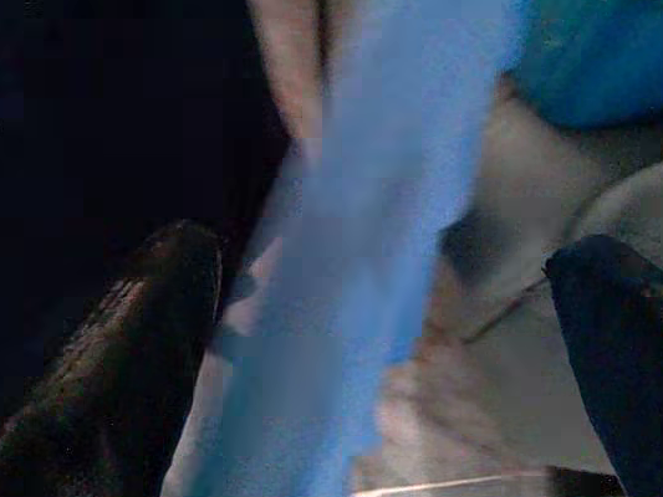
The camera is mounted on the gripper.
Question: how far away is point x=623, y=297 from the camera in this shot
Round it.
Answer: It's roughly 8 centimetres from the lens.

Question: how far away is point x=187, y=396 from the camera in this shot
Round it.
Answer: It's roughly 9 centimetres from the lens.

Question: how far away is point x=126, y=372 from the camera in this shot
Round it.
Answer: It's roughly 6 centimetres from the lens.

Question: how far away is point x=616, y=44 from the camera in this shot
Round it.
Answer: It's roughly 36 centimetres from the lens.

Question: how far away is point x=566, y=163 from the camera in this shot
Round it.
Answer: It's roughly 42 centimetres from the lens.

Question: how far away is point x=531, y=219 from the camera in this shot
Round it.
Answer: It's roughly 44 centimetres from the lens.

